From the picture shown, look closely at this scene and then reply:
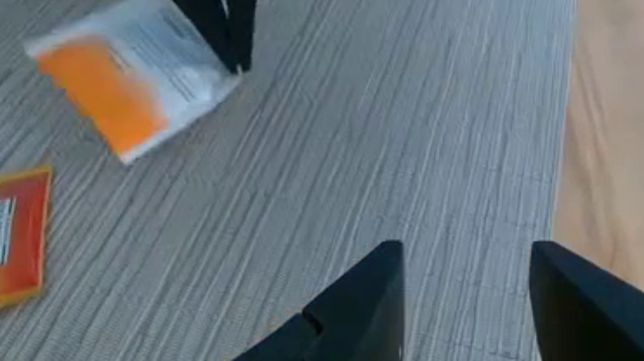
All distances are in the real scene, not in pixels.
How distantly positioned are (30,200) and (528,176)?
0.693 ft

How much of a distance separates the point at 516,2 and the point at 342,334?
0.933 feet

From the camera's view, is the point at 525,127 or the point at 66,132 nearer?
the point at 525,127

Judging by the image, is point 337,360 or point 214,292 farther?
point 214,292

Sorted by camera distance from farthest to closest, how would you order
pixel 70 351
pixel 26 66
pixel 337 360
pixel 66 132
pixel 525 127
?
pixel 26 66 > pixel 66 132 > pixel 525 127 > pixel 70 351 > pixel 337 360

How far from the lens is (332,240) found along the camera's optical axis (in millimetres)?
231

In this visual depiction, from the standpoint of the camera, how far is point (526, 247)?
21.8cm

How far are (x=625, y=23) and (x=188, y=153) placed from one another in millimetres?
237

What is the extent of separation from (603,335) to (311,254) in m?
0.164

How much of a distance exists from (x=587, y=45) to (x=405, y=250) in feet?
0.510

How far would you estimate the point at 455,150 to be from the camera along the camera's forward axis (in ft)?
0.818

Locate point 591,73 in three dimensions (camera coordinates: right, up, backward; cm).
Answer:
(13.6, 5.4, -26.7)

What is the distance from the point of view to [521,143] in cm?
24.8

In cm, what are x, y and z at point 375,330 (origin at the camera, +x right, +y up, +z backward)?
(0.7, -1.9, -7.2)

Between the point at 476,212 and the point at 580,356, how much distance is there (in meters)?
0.156

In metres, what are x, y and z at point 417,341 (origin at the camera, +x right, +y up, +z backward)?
(0.035, -0.058, -0.203)

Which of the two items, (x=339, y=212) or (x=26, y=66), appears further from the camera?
(x=26, y=66)

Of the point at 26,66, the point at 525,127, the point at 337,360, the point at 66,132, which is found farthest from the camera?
the point at 26,66

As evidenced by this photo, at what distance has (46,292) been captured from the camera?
23.4 cm

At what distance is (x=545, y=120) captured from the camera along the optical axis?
0.253 m

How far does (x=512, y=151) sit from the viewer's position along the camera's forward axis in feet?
0.804

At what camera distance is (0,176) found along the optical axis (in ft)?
0.884

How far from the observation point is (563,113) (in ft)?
0.834
